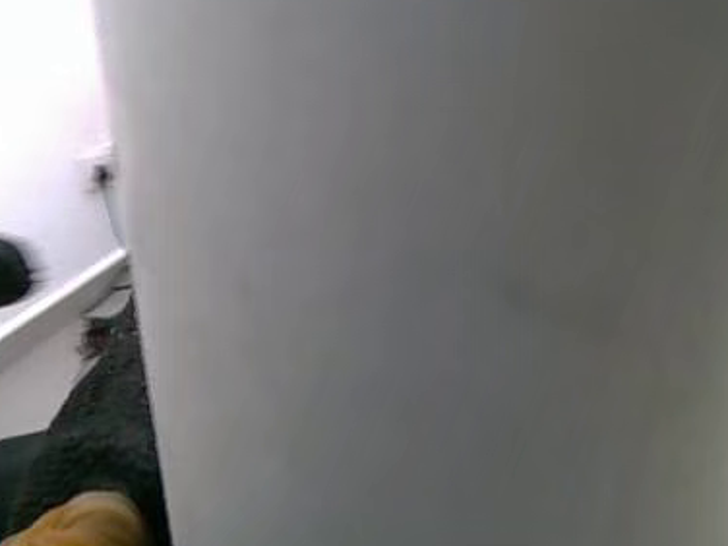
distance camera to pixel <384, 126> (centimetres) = 4.5
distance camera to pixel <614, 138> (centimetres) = 4.5
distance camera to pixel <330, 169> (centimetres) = 4.6
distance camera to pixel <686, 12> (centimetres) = 4.3
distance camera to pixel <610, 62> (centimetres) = 4.4
